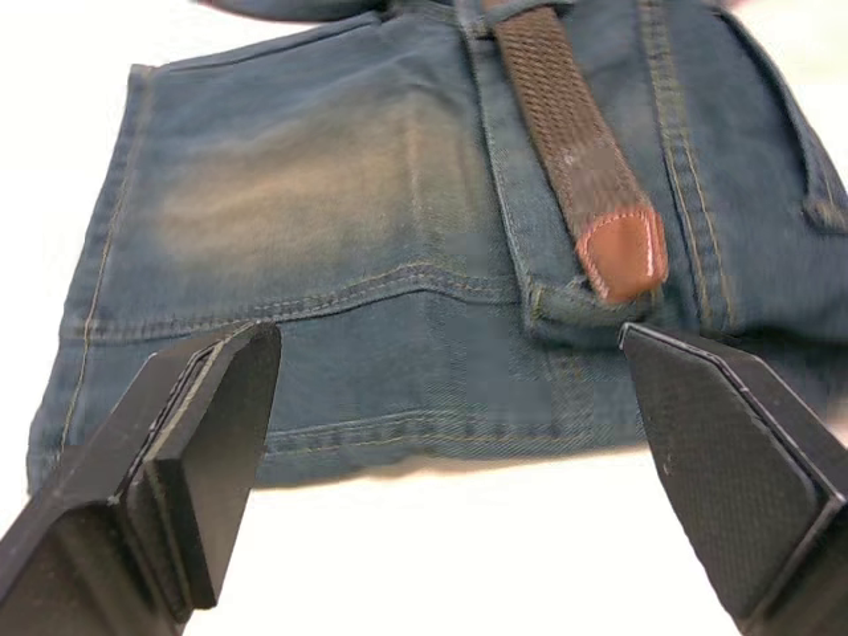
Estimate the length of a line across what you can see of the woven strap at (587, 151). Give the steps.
Physical span ≈ 3.4 cm
Endpoints: (545, 168), (615, 140)
Span in pixels = sqrt((615 - 545)^2 + (168 - 140)^2) = 75 px
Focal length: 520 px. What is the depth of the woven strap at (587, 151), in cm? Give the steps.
Depth = focal length * physical span / span in pixels = 520 * 3.4 / 75 = 23.6 cm
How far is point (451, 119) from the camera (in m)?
0.28
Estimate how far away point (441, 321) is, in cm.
23.1
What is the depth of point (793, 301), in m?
0.20
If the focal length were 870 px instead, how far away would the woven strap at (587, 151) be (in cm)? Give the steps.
Depth = focal length * physical span / span in pixels = 870 * 3.4 / 75 = 39.4 cm
